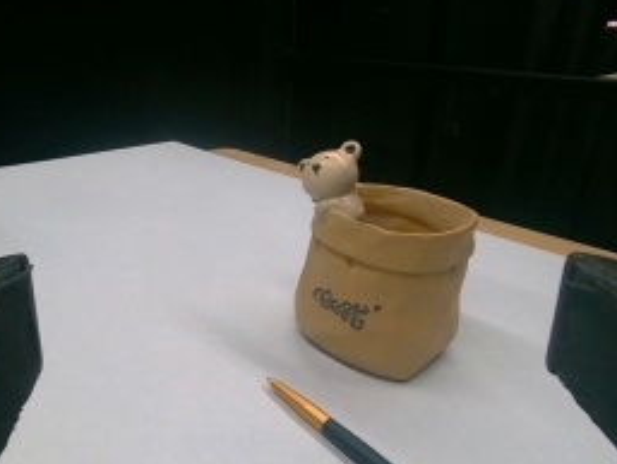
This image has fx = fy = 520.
What's the range from the camera to the tan sack-shaped pot seen at (382,296)?
a) 243 mm b) 132 mm
a
Is the point at (313,32) more than 670 mm from where the picture was taken?
a) Yes b) No
a
What's the distance from my viewpoint to the point at (123,25)?
a) 997 mm b) 264 mm c) 513 mm
a
For this image, determine the depth of the point at (598,385).
a) 135 mm b) 77 mm
b
Any idea how far the tan sack-shaped pot seen at (382,296) is from the point at (553,150)?
a) 3496 mm b) 1963 mm
b
How far is the point at (274,421) from me, looking through this camera?
a) 805 mm b) 345 mm c) 226 mm d) 527 mm
c
